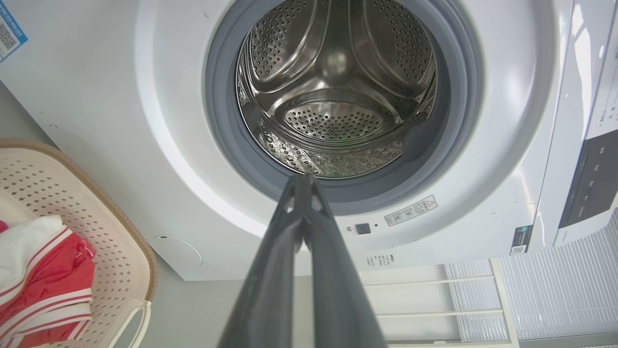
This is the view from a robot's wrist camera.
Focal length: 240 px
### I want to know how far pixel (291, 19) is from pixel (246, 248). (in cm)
The segment joining pixel (291, 19) and pixel (246, 248) has a length of 54.8 cm.

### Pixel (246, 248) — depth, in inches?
The camera sees pixel (246, 248) at a depth of 18.1 in.

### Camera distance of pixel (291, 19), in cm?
The camera sees pixel (291, 19) at a depth of 59.0 cm.

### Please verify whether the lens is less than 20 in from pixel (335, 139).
No

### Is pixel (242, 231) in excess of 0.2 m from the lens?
Yes

